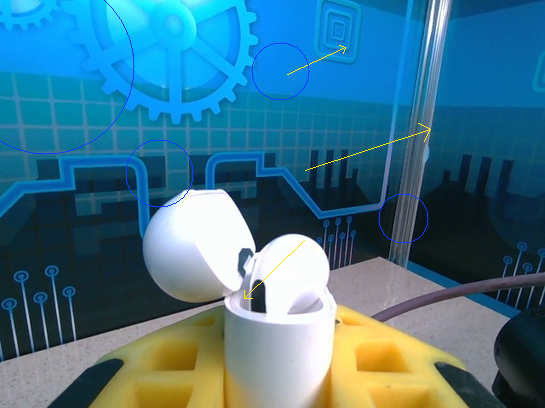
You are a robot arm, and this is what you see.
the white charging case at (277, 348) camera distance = 5.3 cm
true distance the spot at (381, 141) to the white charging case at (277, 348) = 81.5 cm
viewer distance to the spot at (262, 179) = 65.3 cm
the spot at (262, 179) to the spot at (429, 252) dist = 50.7 cm
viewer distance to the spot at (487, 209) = 72.8 cm
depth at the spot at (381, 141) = 80.4 cm
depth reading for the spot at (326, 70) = 67.1 cm
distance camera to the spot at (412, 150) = 84.5 cm
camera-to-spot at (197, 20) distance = 51.9 cm
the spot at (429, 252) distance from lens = 86.0 cm
